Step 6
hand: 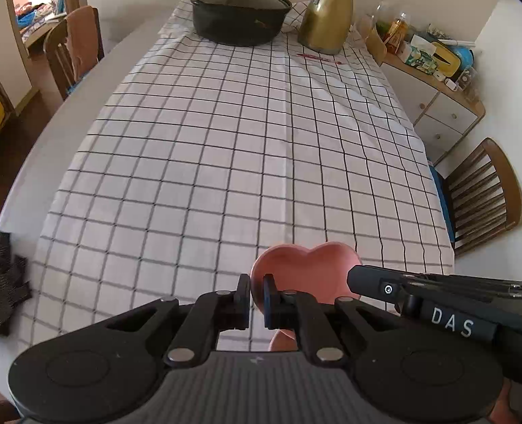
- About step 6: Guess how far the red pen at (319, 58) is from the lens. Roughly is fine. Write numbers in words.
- six hundred one millimetres
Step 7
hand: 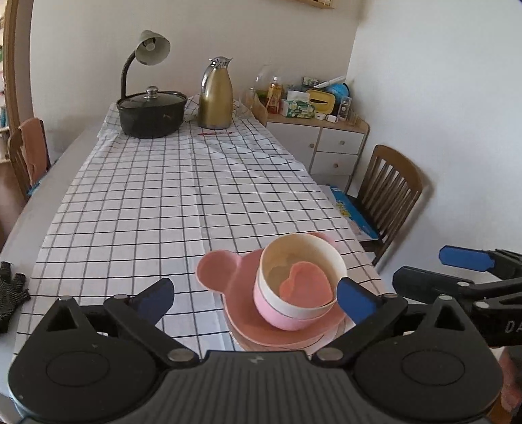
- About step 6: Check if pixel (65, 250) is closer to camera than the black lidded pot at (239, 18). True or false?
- true
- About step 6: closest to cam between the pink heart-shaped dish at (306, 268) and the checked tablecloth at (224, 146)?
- the pink heart-shaped dish
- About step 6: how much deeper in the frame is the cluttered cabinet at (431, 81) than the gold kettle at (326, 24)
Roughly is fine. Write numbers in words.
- one hundred eighty-five millimetres
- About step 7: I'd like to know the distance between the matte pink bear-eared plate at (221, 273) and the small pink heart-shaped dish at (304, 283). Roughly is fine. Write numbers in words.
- one hundred nineteen millimetres
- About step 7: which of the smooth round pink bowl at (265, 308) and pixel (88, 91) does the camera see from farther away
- pixel (88, 91)
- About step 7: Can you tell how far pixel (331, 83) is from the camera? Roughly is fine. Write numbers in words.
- one thousand three hundred seven millimetres
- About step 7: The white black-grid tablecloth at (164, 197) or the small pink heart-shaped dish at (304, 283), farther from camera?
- the white black-grid tablecloth
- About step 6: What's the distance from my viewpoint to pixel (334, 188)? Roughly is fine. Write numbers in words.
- three hundred eighty-six millimetres
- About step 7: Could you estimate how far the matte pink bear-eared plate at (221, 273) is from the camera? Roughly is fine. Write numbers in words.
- three hundred fifty-five millimetres
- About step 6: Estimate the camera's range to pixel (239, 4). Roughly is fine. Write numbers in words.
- four hundred sixty-one millimetres
